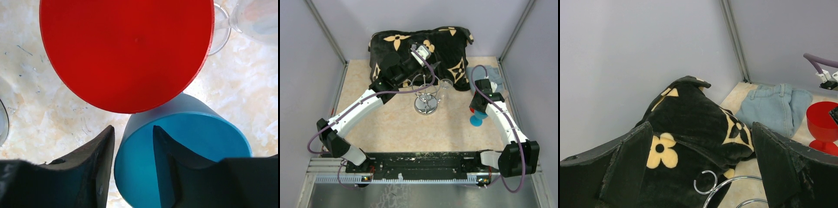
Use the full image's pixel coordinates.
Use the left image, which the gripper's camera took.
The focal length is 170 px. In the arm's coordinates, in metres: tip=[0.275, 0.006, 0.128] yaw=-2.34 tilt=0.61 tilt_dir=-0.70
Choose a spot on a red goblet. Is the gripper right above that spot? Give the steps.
Red goblet: pixel (126, 47)
Going straight down, the gripper lands at: (139, 98)
Offset right in the image ≈ -0.002 m
Offset up in the image ≈ 0.064 m
Image right, in the arm's axes = (cos(yaw), sin(yaw)) = (cos(-2.34), sin(-2.34)) = (-0.696, -0.718)
Image up, in the arm's axes = (-sin(yaw), cos(yaw)) = (0.718, -0.696)
Move = offset right · image right + offset up · image up = -0.002 · (-0.696, -0.718) + 0.064 · (0.718, -0.696) = (0.047, -0.043) m
Target = tip + move = (0.275, 0.006) + (0.047, -0.043) = (0.322, -0.037) m
Distance to move = √(0.047² + (-0.043)²) = 0.064 m
Lined up (within 0.02 m)? 0.064 ≥ 0.02, so no
